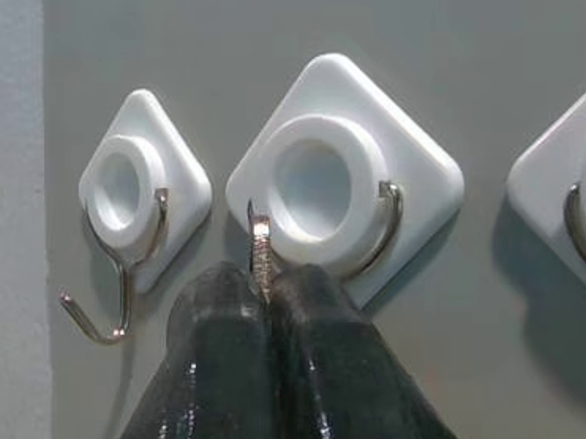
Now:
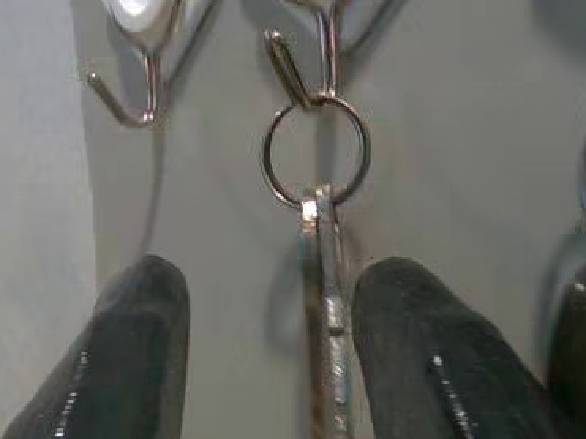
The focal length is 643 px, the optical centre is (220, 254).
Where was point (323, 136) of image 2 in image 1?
hidden
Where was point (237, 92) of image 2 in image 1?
hidden
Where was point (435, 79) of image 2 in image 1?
[426, 382]
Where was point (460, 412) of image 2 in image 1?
on the gripper
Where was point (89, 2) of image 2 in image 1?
[64, 188]
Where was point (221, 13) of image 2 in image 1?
[204, 240]
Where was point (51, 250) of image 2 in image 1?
[1, 412]
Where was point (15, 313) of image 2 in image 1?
out of view
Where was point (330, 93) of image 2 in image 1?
hidden
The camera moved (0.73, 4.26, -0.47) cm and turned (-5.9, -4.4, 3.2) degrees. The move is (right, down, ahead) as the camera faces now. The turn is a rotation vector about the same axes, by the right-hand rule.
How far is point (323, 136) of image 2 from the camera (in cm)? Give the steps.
Match in image 1: hidden, so can't triangulate
Depth ≈ 14.6 cm
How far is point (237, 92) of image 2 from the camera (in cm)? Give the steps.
Match in image 1: hidden, so can't triangulate
Depth ≈ 16.8 cm
